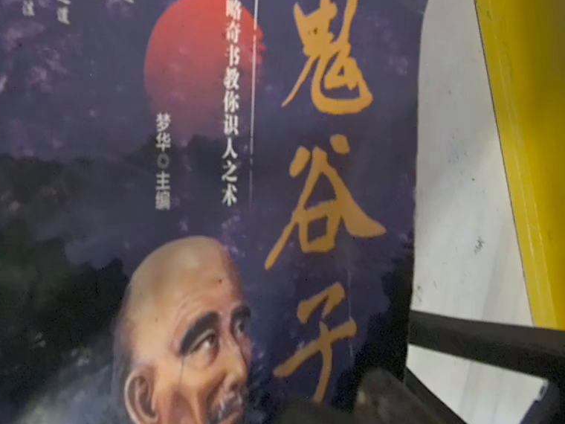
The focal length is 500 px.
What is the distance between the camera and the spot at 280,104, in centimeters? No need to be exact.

14 centimetres

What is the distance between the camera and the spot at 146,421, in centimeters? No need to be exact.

12 centimetres

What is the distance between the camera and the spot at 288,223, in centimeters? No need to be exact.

15 centimetres

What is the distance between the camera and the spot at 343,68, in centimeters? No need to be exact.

16 centimetres

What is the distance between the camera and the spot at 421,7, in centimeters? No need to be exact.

18 centimetres

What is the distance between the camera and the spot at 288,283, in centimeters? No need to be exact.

15 centimetres

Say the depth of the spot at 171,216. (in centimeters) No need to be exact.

12 centimetres

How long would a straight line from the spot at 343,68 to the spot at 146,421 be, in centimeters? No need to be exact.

11 centimetres

